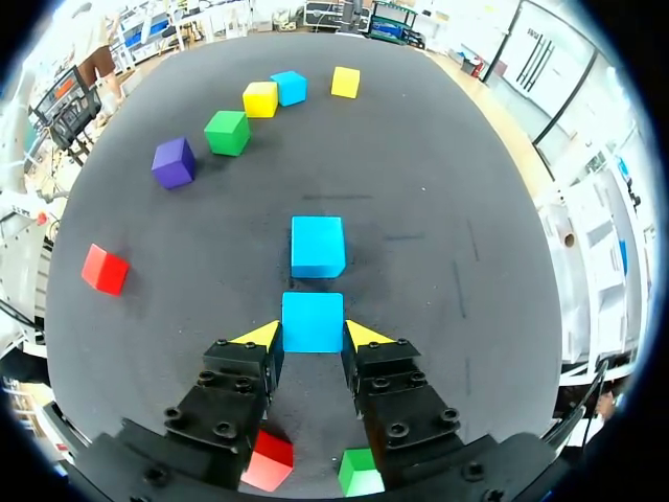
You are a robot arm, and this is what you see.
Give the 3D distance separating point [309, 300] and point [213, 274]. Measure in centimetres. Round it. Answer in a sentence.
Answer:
From point [309, 300] to point [213, 274] it is 8 cm.
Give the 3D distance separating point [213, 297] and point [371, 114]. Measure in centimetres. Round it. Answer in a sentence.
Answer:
From point [213, 297] to point [371, 114] it is 24 cm.
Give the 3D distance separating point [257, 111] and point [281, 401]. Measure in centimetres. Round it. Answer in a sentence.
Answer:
From point [257, 111] to point [281, 401] it is 25 cm.
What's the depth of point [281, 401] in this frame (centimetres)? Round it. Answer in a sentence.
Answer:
Point [281, 401] has a depth from the camera of 11 cm.
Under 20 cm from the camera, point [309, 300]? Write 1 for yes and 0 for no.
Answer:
1
